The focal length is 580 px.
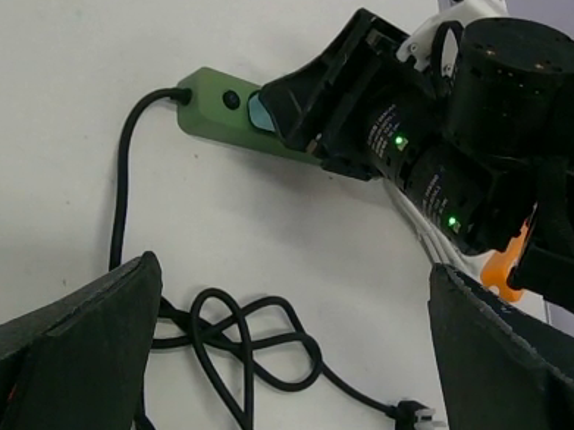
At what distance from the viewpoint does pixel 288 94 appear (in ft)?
1.331

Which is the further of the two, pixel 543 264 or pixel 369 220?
pixel 369 220

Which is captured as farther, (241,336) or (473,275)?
(473,275)

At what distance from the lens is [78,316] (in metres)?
0.103

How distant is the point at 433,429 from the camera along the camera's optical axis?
52.3cm

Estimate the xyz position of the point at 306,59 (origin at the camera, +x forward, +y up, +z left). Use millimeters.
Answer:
(575, 156, -20)

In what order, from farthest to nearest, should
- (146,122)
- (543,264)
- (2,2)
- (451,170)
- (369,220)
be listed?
(369,220), (146,122), (2,2), (451,170), (543,264)

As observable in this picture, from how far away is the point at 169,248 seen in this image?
16.25 inches

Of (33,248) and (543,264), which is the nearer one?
(543,264)

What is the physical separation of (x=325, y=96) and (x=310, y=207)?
0.174 metres

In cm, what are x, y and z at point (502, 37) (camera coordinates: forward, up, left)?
(26.2, 8.3, -10.1)

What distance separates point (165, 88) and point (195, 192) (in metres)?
0.084

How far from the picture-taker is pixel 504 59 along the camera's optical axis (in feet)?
0.815

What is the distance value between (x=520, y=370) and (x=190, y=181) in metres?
0.376

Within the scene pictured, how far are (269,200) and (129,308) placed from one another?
1.199 ft

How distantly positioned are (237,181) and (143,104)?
0.096 meters

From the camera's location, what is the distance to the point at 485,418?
101 millimetres

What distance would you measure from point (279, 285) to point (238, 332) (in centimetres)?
6.1

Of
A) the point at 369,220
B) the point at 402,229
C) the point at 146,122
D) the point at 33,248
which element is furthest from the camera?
the point at 402,229

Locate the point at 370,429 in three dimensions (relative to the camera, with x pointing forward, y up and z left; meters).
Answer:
(0.508, -0.190, -0.074)

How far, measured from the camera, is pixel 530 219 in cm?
29.3

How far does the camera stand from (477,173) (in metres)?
0.297

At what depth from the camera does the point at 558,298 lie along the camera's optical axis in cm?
28.7
